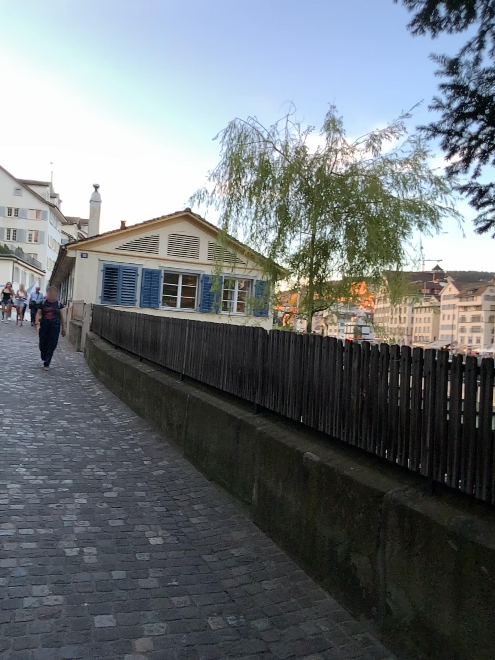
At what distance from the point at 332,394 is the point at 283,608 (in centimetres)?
118

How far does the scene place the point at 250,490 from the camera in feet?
12.8

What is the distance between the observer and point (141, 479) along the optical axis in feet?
14.6

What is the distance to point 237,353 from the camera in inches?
176

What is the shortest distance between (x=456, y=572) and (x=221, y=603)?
121 cm

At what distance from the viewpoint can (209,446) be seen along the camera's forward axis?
468 centimetres

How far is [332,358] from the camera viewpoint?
3305 mm

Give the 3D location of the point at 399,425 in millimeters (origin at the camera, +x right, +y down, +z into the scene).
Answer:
(751, 503, 2691)

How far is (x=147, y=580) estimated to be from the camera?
2.91 meters

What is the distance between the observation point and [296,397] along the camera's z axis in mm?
3639

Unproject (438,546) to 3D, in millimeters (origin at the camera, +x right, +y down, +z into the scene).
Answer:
(787, 918, 2250)

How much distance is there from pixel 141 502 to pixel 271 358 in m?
1.40

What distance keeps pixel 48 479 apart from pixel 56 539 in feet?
3.29

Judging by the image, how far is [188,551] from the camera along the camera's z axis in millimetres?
3285

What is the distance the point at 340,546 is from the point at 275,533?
0.70 meters

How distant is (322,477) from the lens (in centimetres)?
308

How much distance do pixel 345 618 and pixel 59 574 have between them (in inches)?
57.9

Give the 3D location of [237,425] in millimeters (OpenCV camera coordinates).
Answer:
(-72, 791, 4230)
